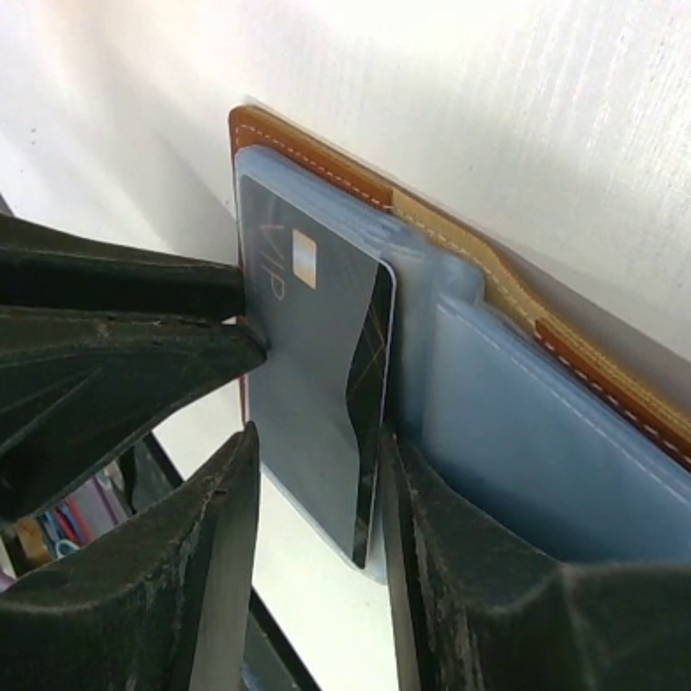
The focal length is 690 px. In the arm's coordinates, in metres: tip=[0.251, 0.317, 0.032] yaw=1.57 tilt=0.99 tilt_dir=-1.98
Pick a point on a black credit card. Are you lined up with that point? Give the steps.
Black credit card: pixel (318, 293)
Spot straight below the gripper: (348, 433)
Offset right in the image ≈ -0.009 m
Offset up in the image ≈ 0.030 m
Image right, in the arm's axes = (cos(yaw), sin(yaw)) = (cos(1.57), sin(1.57)) = (0.001, 1.000)
Image up, in the arm's axes = (-sin(yaw), cos(yaw)) = (-1.000, 0.001)
Move = offset right * image right + offset up * image up = -0.009 * (0.001, 1.000) + 0.030 * (-1.000, 0.001) = (-0.030, -0.009) m
Target = tip + move = (0.251, 0.317) + (-0.030, -0.009) = (0.221, 0.308) m
Length of the move = sqrt((-0.030)^2 + (-0.009)^2) = 0.031 m
Lined up (within 0.02 m)? 0.031 >= 0.02, so no
